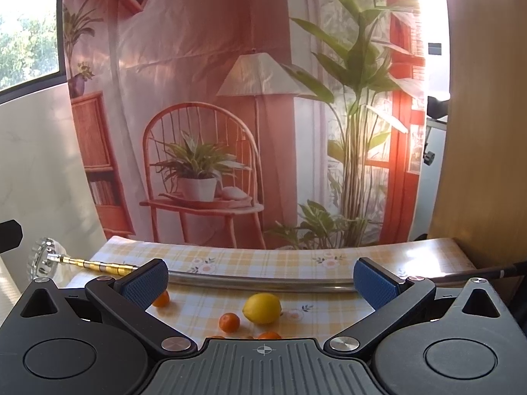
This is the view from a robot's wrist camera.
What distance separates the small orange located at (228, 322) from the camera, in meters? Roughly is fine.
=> 0.43 meters
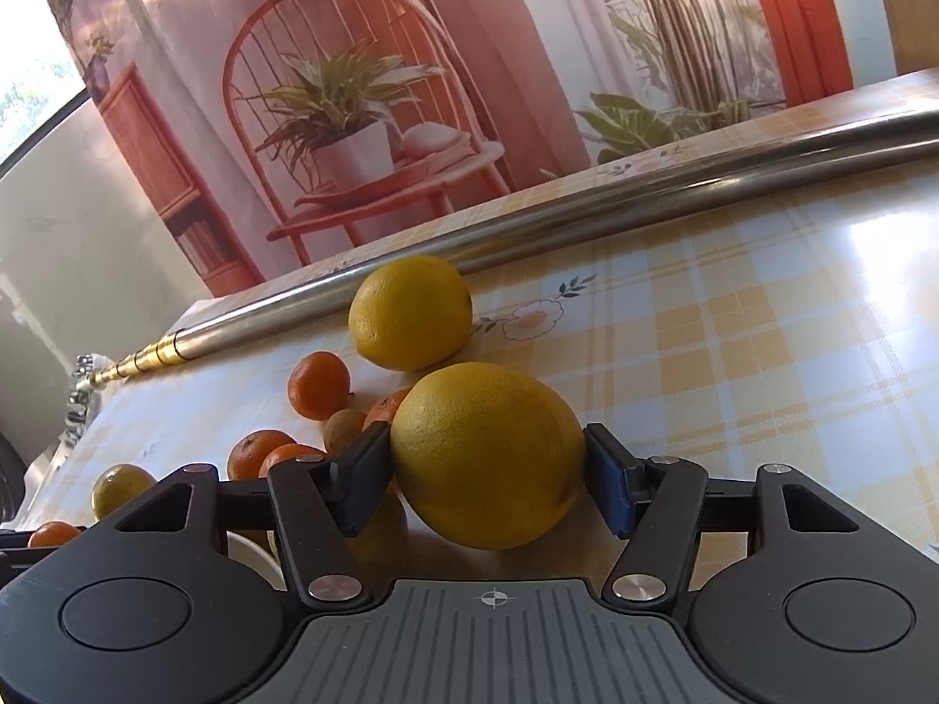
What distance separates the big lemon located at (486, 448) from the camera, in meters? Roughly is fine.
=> 0.11 meters
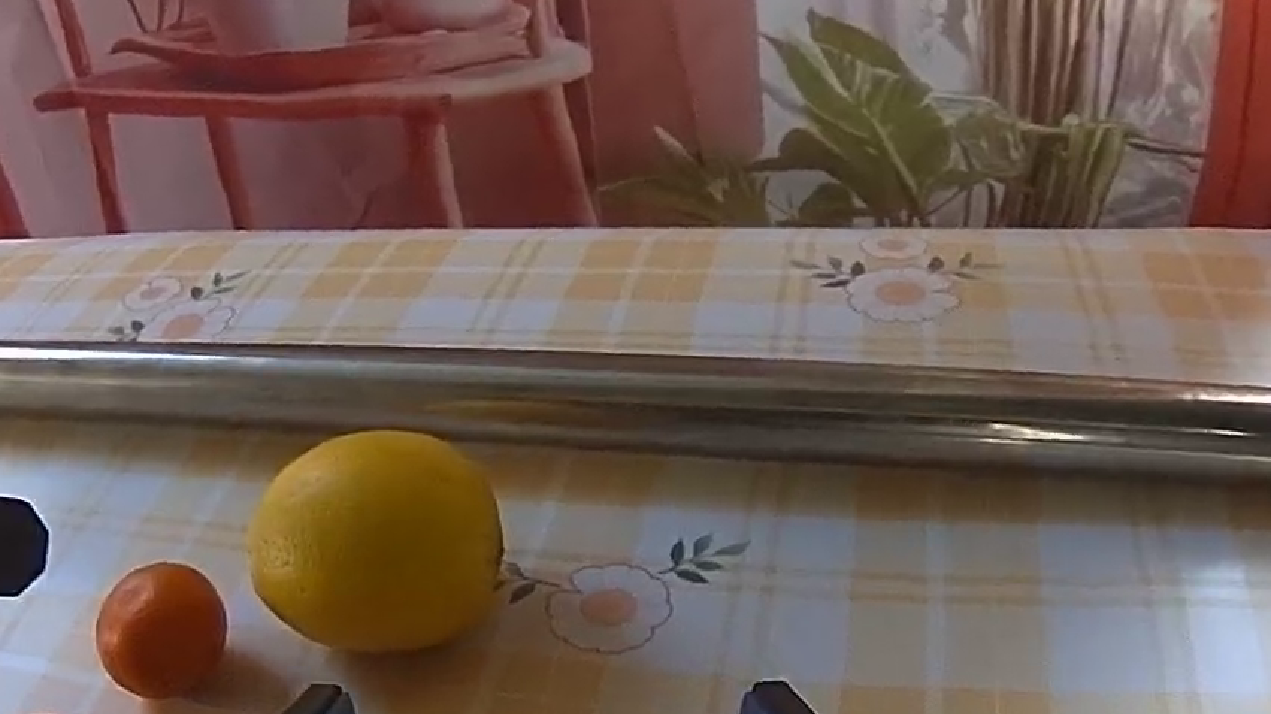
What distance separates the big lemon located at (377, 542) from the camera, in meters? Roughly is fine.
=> 0.25 meters
